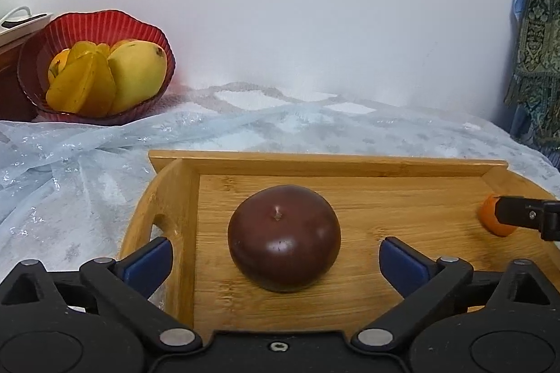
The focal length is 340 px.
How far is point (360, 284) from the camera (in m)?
0.200
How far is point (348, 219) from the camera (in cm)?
25.3
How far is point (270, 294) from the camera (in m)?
0.188
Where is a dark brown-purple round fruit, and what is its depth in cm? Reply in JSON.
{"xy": [284, 237], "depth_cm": 17.6}
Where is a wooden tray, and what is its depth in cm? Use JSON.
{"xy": [325, 162], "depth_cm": 29.5}
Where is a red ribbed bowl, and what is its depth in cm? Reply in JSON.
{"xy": [99, 26], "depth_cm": 43.9}
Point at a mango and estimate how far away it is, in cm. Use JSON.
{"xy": [137, 72], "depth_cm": 36.0}
